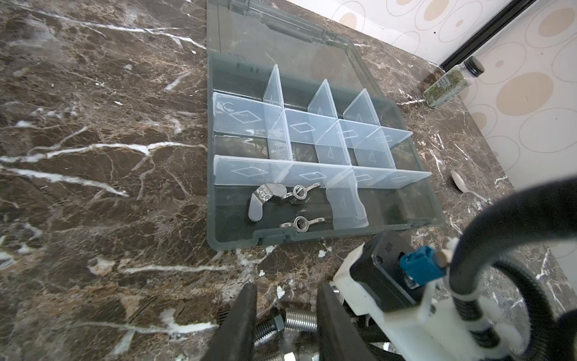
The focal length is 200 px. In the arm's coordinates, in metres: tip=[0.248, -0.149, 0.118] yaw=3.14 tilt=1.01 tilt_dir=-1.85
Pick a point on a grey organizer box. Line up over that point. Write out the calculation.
Grey organizer box: pixel (359, 139)
Spot straight below the gripper: (236, 297)
Gap right in the image ≈ 0.154 m
Gap up in the image ≈ 0.189 m
Image right, in the arm's axes = (cos(yaw), sin(yaw)) = (cos(3.14), sin(3.14)) = (-1.000, 0.002)
Image up, in the arm's axes = (-sin(yaw), cos(yaw)) = (-0.002, -1.000)
Move = gap right × image right + gap up × image up = 0.154 × (-1.000, 0.002) + 0.189 × (-0.002, -1.000) = (-0.154, -0.189) m
Target = tip + move = (0.248, -0.149) + (-0.154, -0.189) = (0.094, -0.338) m
Distance to move = √((-0.154)² + (-0.189)²) = 0.244 m
Lined up before the move (within 0.02 m)? 0.244 ≥ 0.02, so no
